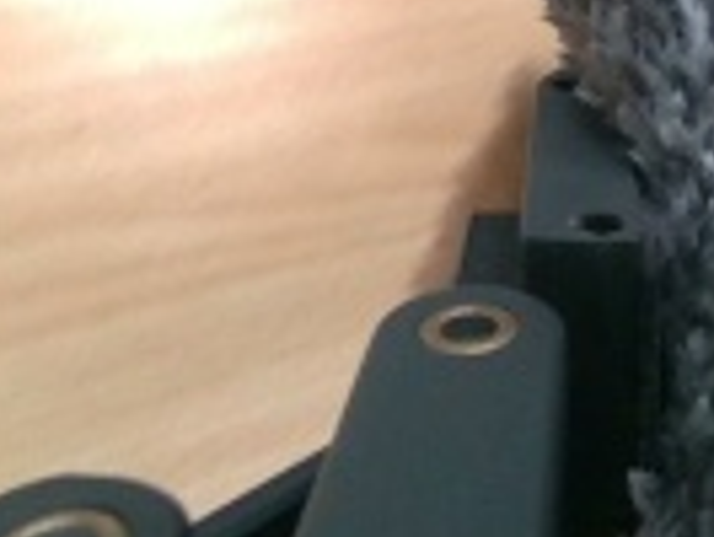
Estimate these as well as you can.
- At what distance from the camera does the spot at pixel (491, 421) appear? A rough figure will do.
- 3 inches
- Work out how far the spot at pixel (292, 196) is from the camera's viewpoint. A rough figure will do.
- 10 inches
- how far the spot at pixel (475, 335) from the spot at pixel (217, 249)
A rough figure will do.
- 6 inches
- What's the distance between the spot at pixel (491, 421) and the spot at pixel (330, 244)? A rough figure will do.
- 7 inches
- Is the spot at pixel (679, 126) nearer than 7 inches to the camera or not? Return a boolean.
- true
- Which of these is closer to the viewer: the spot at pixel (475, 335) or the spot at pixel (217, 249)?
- the spot at pixel (475, 335)
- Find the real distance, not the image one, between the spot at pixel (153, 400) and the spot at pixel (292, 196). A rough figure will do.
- 2 inches
